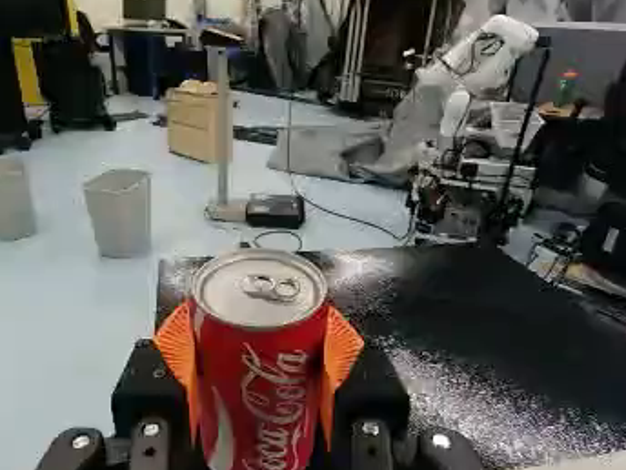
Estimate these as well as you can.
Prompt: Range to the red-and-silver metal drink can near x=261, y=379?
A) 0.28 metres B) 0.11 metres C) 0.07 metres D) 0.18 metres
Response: D) 0.18 metres

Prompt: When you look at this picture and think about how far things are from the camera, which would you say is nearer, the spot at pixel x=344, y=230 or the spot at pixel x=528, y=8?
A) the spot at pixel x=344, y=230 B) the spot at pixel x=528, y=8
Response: A) the spot at pixel x=344, y=230

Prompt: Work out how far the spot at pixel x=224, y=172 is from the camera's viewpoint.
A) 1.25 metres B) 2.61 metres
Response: B) 2.61 metres

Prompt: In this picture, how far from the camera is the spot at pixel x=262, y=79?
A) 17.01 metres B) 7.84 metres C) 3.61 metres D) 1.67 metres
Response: B) 7.84 metres

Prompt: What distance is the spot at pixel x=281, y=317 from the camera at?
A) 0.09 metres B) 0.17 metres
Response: B) 0.17 metres

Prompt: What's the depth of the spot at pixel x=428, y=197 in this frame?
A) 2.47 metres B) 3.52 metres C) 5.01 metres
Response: A) 2.47 metres

